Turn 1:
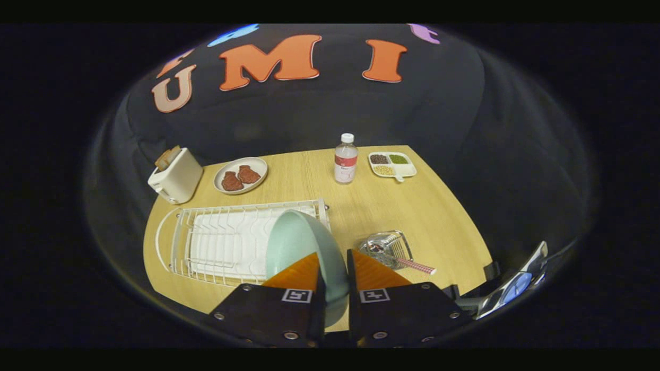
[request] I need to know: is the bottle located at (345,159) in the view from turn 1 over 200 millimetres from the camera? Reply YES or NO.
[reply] YES
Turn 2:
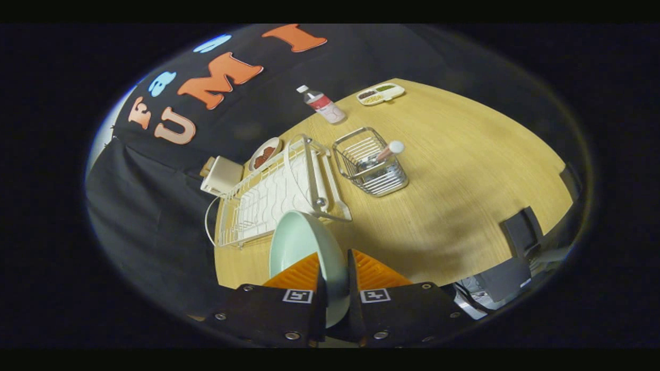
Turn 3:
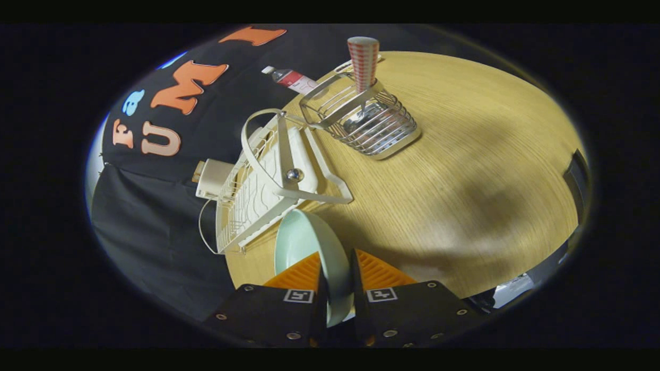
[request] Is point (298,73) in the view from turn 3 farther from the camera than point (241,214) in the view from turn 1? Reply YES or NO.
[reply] NO
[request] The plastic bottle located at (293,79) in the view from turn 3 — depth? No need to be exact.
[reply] 292 millimetres
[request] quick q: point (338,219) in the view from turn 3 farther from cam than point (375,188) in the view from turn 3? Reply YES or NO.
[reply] YES
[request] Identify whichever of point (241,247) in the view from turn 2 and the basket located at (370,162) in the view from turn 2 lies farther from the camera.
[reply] Point (241,247) in the view from turn 2
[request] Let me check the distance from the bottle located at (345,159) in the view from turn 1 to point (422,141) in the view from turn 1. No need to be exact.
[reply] 627 millimetres
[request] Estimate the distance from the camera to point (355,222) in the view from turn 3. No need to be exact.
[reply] 186 millimetres
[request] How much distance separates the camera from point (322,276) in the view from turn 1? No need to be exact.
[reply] 91 millimetres
